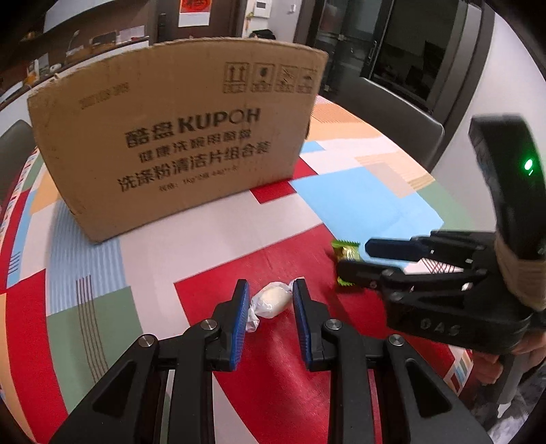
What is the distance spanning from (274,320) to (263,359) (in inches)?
1.19

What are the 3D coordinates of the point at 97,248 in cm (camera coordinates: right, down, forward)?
(-16.4, 1.5, 14.8)

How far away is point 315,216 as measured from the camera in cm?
21.2

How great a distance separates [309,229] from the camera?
0.200m

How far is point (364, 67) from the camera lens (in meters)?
1.014

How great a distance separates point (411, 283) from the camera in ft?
0.290

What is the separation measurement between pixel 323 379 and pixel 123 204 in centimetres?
20.2

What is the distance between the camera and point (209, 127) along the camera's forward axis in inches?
5.31

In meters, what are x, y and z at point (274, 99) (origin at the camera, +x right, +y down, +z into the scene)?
(0.004, -0.105, 0.143)

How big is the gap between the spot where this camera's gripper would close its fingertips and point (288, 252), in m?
0.055

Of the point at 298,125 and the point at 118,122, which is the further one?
the point at 298,125

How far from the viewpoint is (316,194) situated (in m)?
0.234

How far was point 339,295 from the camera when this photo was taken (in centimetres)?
16.2

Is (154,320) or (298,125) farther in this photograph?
(298,125)

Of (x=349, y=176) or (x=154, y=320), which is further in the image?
(x=349, y=176)

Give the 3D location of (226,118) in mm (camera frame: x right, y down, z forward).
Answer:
(-32, -84, 137)

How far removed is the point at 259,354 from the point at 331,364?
0.076 meters

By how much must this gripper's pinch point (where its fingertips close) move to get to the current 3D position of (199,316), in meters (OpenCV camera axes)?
(-0.051, 0.025, 0.005)

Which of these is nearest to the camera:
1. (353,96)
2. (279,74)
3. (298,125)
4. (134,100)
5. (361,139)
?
(134,100)

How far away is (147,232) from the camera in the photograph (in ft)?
0.557

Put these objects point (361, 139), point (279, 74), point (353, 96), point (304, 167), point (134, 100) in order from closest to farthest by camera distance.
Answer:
point (134, 100) < point (279, 74) < point (304, 167) < point (361, 139) < point (353, 96)

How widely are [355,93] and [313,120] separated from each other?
33.6cm

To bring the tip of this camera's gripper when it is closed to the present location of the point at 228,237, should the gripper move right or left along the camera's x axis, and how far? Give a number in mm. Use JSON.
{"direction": "left", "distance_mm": 37}

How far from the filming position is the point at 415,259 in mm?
138

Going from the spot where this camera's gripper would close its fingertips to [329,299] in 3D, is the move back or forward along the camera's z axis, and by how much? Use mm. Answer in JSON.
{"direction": "forward", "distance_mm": 28}

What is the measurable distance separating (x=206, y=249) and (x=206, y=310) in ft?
0.173

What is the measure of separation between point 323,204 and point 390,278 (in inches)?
5.33
